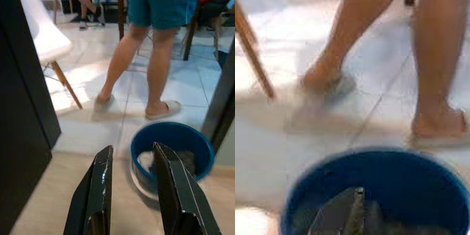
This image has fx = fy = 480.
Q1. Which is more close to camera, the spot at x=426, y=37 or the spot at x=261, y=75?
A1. The spot at x=426, y=37.

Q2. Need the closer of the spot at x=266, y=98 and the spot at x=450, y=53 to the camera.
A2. The spot at x=450, y=53.

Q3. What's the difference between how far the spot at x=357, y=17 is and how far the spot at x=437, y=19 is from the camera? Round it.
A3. Approx. 0.2 meters.

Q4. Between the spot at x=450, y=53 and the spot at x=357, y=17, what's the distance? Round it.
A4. Approx. 0.3 meters.

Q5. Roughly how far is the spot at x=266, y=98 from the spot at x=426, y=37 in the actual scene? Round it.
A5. Approx. 0.5 meters.

